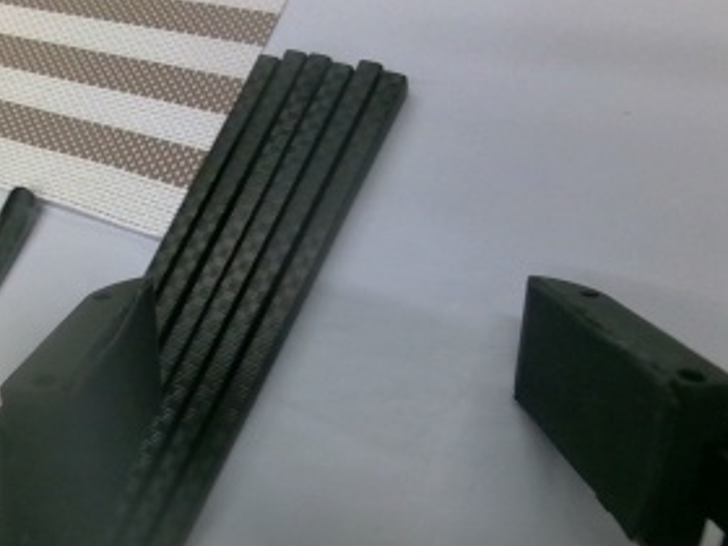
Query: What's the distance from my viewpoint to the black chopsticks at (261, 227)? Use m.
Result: About 0.124 m from the camera.
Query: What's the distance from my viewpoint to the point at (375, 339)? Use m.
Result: About 0.117 m from the camera.
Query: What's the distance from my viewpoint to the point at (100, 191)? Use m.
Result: About 0.138 m from the camera.
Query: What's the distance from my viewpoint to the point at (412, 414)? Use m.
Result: About 0.111 m from the camera.
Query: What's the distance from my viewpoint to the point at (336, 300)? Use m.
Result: About 0.121 m from the camera.
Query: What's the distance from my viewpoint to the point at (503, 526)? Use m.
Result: About 0.102 m from the camera.
